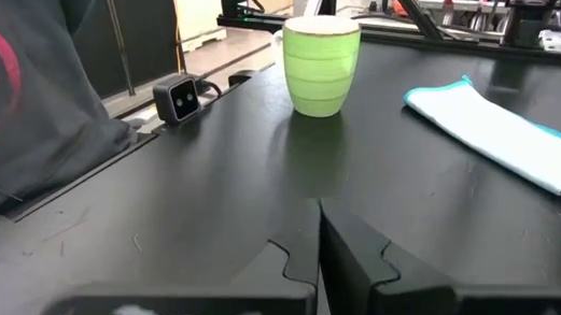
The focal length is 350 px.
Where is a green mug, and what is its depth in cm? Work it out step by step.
Position in the image: (316, 44)
Edge pixels: (306, 114), (319, 16)
Apparent span = sqrt((319 - 306)**2 + (114 - 16)**2) = 99 px
Physical span ~ 11.6 cm
Distance = focal length * physical span / apparent span = 350 * 11.6 / 99 = 41.0 cm
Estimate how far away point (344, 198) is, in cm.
30.7
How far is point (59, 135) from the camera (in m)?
0.39
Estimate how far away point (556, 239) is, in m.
0.26
